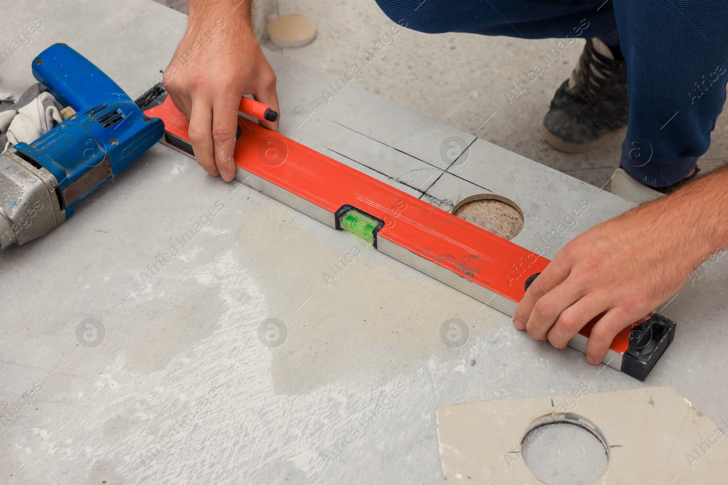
**Question:** Is the white rag or is the black end cap of level located at (x=642, y=340) the farther one from the camera?
[A] the white rag
[B] the black end cap of level
**Answer:** [A] the white rag

**Question:** Grasp planning: width of the orange spirit level located at (x=406, y=230)?
[A] 2.2 inches
[B] 1.1 inches
**Answer:** [A] 2.2 inches

**Question:** how wide would u say the work boot located at (x=589, y=102) is
[A] 2.7 inches
[B] 6.1 inches
[C] 4.1 inches
**Answer:** [C] 4.1 inches

**Question:** How far does the black end cap of level located at (x=642, y=340) extend at its longest?
[A] 2.1 inches
[B] 1.0 inches
[C] 4.5 inches
**Answer:** [A] 2.1 inches

**Question:** Give an estimate of the overall length of the orange spirit level located at (x=406, y=230).
[A] 4.3 inches
[B] 12.1 inches
[C] 20.2 inches
[D] 7.2 inches
**Answer:** [C] 20.2 inches

**Question:** From where this photo was taken, how far away is the work boot located at (x=589, y=102)?
[A] 24.9 inches
[B] 47.5 inches
**Answer:** [B] 47.5 inches

